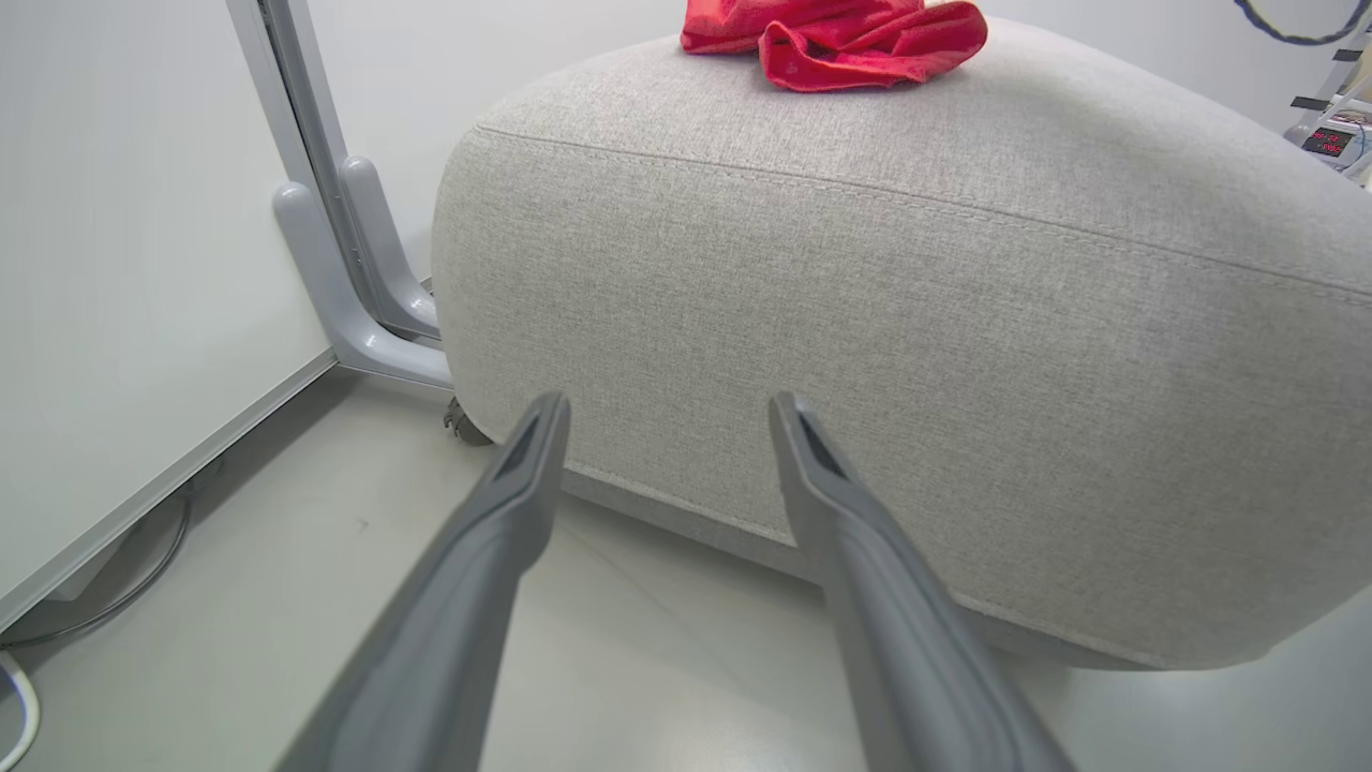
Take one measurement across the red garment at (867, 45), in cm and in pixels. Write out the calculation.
Real size ≈ 17.4 cm
Edge pixels: (682, 45), (982, 45)
Size in pixels = 982 - 682 = 300 px
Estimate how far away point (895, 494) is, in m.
0.274
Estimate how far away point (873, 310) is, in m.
0.231
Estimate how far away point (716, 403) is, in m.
0.285
